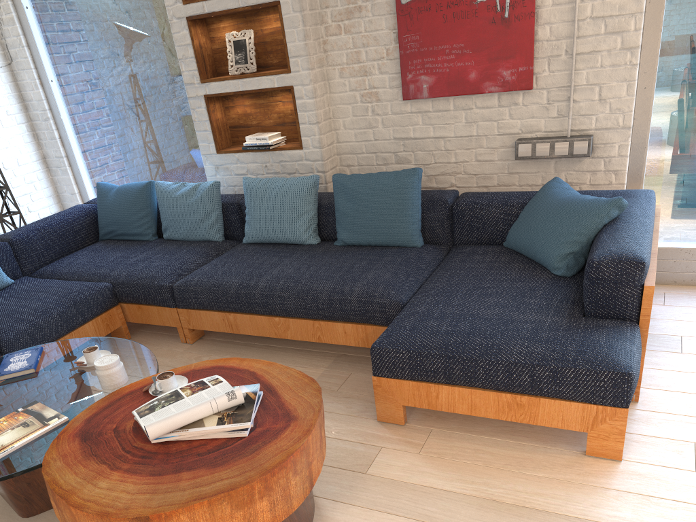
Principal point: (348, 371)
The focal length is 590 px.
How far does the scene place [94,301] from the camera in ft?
11.4

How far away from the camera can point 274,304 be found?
10.2ft

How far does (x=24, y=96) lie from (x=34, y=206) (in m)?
0.85

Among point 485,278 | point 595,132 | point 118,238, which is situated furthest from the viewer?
point 118,238

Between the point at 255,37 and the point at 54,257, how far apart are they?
198cm

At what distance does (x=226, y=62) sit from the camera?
153 inches

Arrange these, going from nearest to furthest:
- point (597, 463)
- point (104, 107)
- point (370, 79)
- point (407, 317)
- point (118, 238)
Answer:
1. point (597, 463)
2. point (407, 317)
3. point (370, 79)
4. point (118, 238)
5. point (104, 107)

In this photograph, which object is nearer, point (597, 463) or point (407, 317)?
point (597, 463)

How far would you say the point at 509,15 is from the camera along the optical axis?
3.06m

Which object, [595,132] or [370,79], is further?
[370,79]

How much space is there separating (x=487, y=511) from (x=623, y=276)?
1.04 m

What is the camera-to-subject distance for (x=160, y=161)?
4.64 metres

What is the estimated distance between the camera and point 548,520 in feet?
6.62

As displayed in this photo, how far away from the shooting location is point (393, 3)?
3.29 meters

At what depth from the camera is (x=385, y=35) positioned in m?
3.39

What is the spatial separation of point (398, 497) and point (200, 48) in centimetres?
319

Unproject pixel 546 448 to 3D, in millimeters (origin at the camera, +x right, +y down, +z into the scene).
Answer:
(782, 306, 2338)

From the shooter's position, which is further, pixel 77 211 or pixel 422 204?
pixel 77 211

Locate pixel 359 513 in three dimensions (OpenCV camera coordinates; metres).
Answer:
(0.04, 0.52, 2.16)

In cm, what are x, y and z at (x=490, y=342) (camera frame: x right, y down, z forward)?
(55, -11, 230)

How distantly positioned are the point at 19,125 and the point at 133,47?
130 cm

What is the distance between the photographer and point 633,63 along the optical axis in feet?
9.74

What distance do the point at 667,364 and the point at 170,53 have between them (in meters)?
3.75
